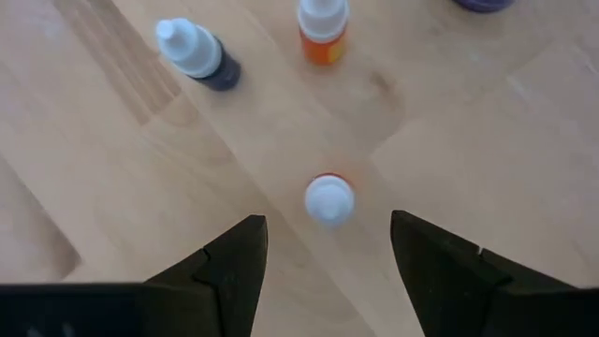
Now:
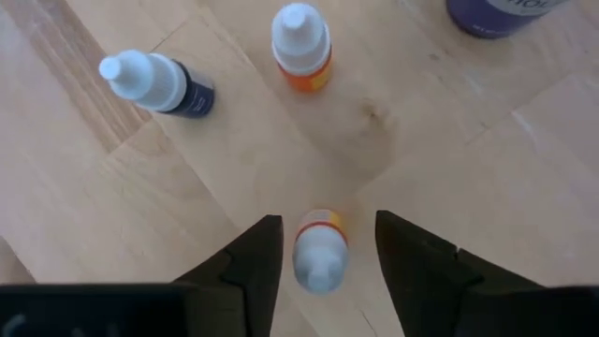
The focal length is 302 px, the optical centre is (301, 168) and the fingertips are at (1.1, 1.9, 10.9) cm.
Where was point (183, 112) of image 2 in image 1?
[216, 82]
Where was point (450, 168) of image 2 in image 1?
[452, 129]
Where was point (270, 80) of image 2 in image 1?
[289, 55]
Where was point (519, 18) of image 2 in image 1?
out of view
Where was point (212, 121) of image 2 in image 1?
[238, 93]
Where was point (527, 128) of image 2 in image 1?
[521, 92]
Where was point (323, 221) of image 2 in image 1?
[335, 173]
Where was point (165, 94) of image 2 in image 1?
[204, 58]
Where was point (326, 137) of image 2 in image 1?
[340, 105]
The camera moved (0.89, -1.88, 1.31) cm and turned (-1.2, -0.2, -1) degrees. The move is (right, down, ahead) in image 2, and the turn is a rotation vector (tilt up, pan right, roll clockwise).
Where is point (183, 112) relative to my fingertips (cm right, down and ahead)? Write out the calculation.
Match in image 1: (216, 82)
Lens distortion: small
Without the rotation = (216, 82) rotated by (1.2, 0.2, 1) degrees = (218, 74)
Parallax in y = 74 - 112 = -38 px
Pixels from centre = 74 - 168 = -94 px
Depth = (focal length · move down - pixels from centre · move ahead) / parallax = (302 · (-1.88) - (-94) · 1.31) / (-38) = (-567.76 - (-123.14)) / (-38) = -444.62 / (-38) = 11.7 cm
Right of the camera = (x - centre x) · depth / focal length = (183 - 301) · 11.7 / 302 = -4.6 cm
Down from the camera = (y - centre y) · depth / focal length = (112 - 168) · 11.7 / 302 = -2.2 cm
Offset = (right, down, depth) - fingertips = (-4.6, -2.2, 11.7) - (1.1, 1.9, 10.9) = (-5.7, -4.1, 0.8) cm
Between the fingers? no
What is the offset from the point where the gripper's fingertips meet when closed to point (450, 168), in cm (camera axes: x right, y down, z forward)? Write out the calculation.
Match in image 1: (452, 129)
Lens distortion: small
Without the rotation = (452, 129) rotated by (1.2, 0.2, 1) degrees = (454, 125)
Parallax in y = 125 - 168 = -43 px
Pixels from centre = 125 - 168 = -43 px
Depth = (focal length · move down - pixels from centre · move ahead) / parallax = (302 · (-1.88) - (-43) · 1.31) / (-43) = (-567.76 - (-56.33)) / (-43) = -511.43 / (-43) = 11.9 cm
Right of the camera = (x - centre x) · depth / focal length = (450 - 301) · 11.9 / 302 = 5.9 cm
Down from the camera = (y - centre y) · depth / focal length = (168 - 168) · 11.9 / 302 = 0.0 cm
Offset = (right, down, depth) - fingertips = (5.9, 0.0, 11.9) - (1.1, 1.9, 10.9) = (4.8, -1.9, 1.0) cm
Between the fingers? no
